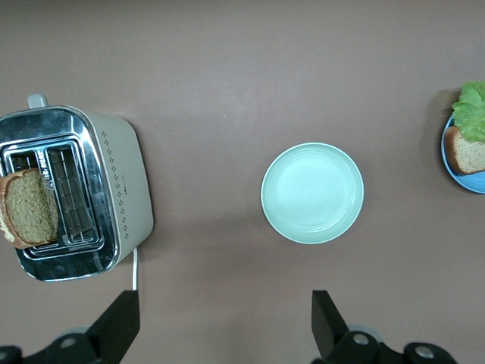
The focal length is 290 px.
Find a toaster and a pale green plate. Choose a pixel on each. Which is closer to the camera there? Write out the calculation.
Toaster: at (86, 155), depth: about 40.4 cm
Pale green plate: at (312, 189), depth: about 58.5 cm
Depths: 40.4 < 58.5
Closer to the camera: toaster
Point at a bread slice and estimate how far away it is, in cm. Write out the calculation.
Location: (29, 214)
Edge pixels: (29, 169), (29, 246)
Apparent size = 246 - 169 = 77 px
True size: about 10.7 cm
Depth = focal length * true size / apparent size = 290 * 10.7 / 77 = 40.3 cm
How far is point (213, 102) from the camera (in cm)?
57.1
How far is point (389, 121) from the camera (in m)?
0.57
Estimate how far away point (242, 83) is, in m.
0.57
